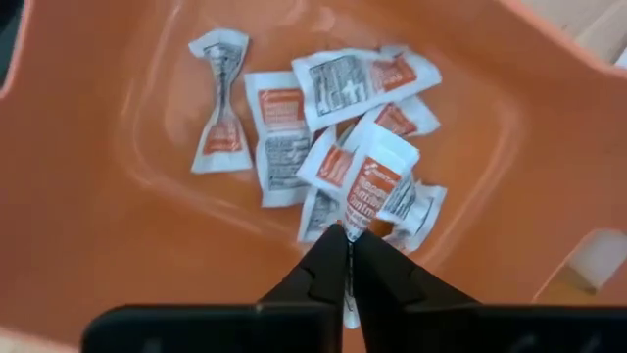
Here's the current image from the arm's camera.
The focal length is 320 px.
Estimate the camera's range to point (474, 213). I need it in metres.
About 0.166 metres from the camera.
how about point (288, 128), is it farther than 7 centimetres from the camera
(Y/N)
Y.
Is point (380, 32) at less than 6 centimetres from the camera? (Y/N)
N.
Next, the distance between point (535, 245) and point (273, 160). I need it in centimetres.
They're about 12.0 centimetres apart.
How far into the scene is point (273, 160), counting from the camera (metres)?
Approximately 0.146 metres.
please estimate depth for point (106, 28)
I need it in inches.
Around 4.2 inches.
